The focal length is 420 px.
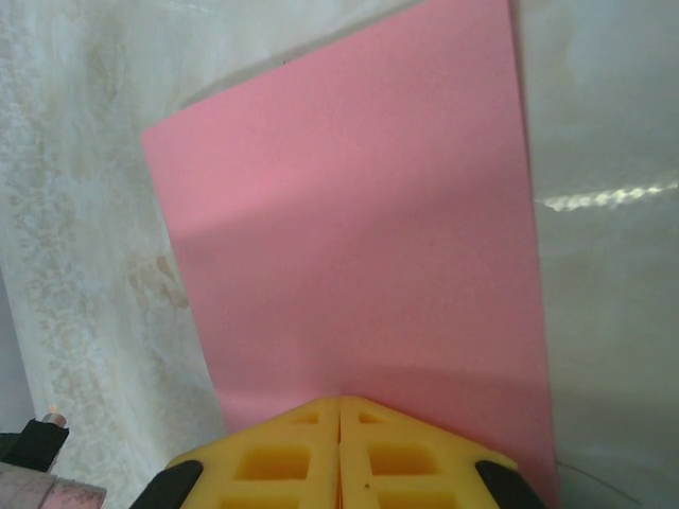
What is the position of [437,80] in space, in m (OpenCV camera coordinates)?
(0.016, -0.028, 0.066)

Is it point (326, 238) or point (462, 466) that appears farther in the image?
point (326, 238)

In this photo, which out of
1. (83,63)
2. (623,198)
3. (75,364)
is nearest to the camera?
(623,198)

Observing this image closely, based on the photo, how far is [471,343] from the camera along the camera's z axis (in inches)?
2.75

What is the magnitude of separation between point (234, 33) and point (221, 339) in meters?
0.09

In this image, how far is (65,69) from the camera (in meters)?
0.19

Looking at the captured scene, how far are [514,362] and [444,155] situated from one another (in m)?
0.04

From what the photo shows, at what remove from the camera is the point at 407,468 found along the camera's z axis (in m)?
0.07

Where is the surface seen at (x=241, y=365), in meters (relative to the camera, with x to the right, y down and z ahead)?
(-0.029, 0.031, 0.123)

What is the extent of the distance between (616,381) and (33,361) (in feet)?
1.77

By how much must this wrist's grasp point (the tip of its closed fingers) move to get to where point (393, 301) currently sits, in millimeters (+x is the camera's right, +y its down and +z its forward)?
(9, -27, -14)

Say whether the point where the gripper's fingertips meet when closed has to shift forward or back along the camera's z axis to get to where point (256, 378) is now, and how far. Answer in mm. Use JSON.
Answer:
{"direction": "forward", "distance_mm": 26}

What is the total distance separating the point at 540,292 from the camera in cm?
6.1

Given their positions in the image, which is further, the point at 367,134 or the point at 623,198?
the point at 367,134

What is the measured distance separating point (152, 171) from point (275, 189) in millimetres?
65

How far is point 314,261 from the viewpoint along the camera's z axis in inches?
3.62

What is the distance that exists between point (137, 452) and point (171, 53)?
0.662 feet

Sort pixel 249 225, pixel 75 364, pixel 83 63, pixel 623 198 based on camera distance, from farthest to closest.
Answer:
pixel 75 364 > pixel 83 63 > pixel 249 225 > pixel 623 198

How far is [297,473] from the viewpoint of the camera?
7.1 cm

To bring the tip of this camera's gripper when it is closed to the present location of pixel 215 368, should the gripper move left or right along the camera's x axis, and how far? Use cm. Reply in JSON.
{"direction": "left", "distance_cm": 4.1}

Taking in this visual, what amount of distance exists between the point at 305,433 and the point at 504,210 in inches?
1.95

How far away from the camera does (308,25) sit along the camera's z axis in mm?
83

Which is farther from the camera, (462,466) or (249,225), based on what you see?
(249,225)

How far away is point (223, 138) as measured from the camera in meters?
0.11

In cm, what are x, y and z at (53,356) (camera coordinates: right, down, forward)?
(-24.3, 8.3, 35.0)

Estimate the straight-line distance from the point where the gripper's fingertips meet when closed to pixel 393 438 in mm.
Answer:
25

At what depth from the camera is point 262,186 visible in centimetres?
10.0
